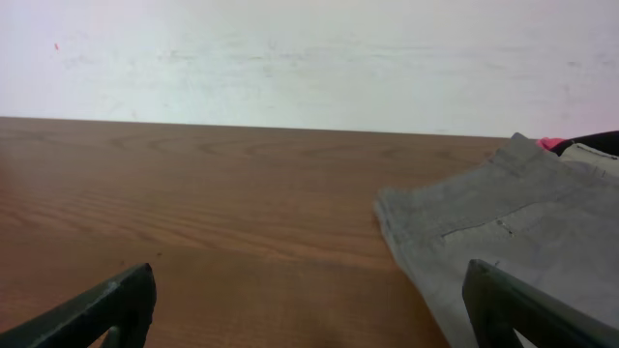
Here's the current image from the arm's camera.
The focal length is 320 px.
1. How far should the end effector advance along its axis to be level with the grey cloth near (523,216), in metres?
0.225 metres
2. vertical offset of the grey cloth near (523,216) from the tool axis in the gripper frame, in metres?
Down: 0.117 metres
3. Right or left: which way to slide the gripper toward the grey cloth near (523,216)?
Right
